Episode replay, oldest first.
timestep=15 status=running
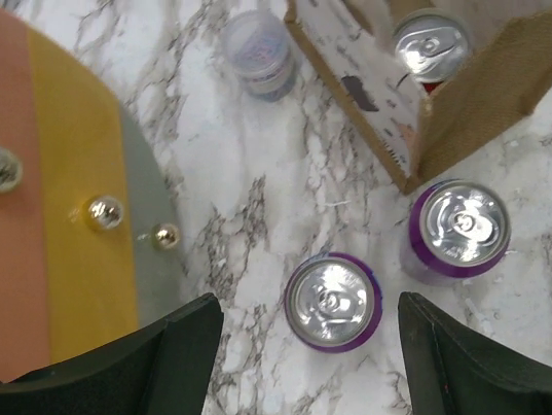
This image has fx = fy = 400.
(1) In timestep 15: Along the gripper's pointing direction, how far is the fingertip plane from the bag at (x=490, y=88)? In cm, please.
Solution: 17.5
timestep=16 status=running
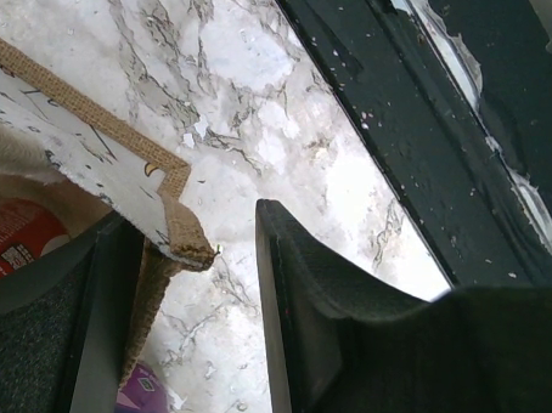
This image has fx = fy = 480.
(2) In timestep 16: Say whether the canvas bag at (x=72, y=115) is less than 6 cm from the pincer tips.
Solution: No
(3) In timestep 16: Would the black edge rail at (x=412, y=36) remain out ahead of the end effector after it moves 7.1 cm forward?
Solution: Yes
